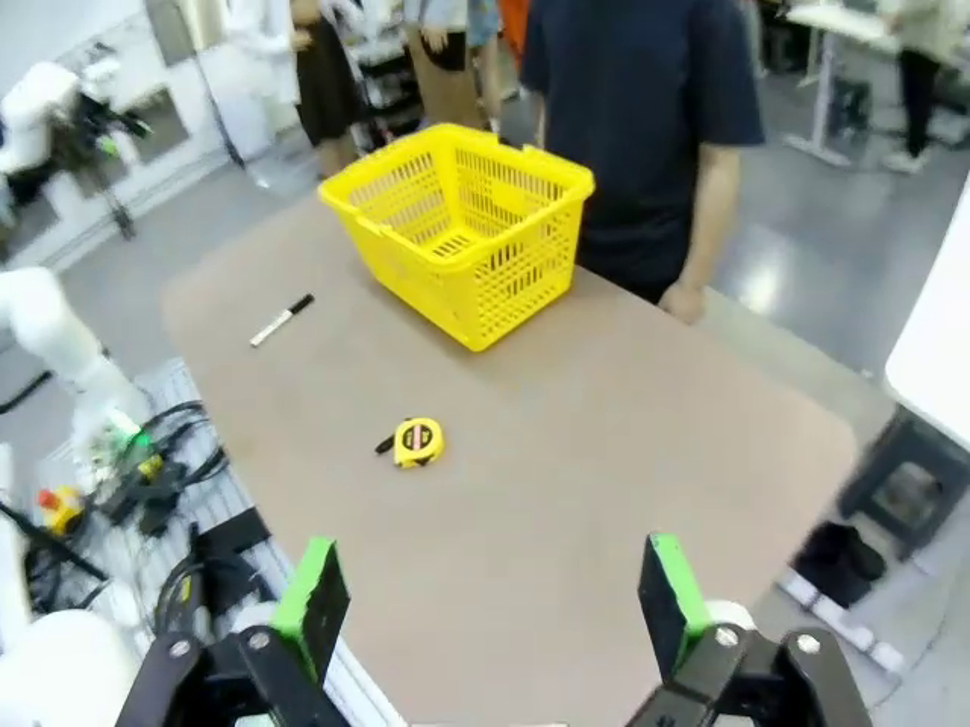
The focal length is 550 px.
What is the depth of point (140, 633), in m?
0.68
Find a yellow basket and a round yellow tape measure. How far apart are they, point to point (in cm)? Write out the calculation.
Yellow basket: at (463, 220), depth ≈ 94.9 cm
Round yellow tape measure: at (416, 443), depth ≈ 65.3 cm
Gap across the image ≈ 36.1 cm
Depth gap = 94.9 - 65.3 = 29.6 cm
Total distance = √(gap across the image² + depth gap²) = √(36.1² + 29.6²) = 46.7 cm
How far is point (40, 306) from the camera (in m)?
0.70
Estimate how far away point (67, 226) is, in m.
3.19
